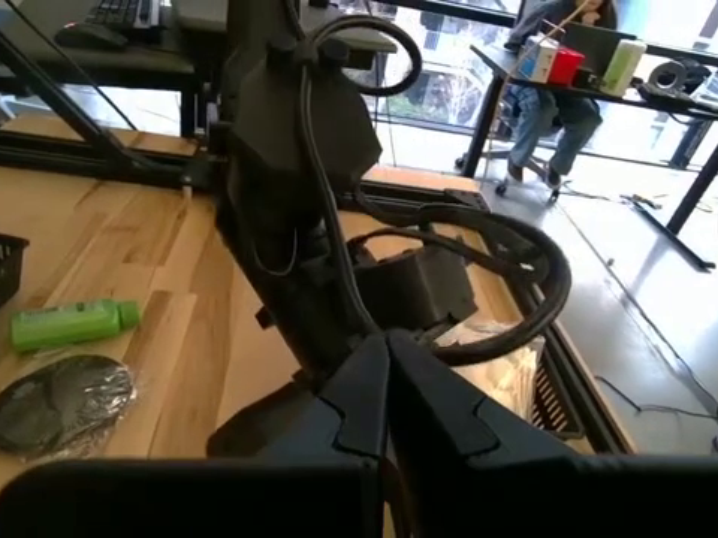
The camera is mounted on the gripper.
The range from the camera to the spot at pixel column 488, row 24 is 327.4 centimeters.
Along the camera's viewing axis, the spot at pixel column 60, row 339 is 39.3 centimeters out.
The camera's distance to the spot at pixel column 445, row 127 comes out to 363.7 centimeters.
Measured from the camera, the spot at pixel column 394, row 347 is 9.8 centimeters away.
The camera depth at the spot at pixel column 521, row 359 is 40.2 centimeters.
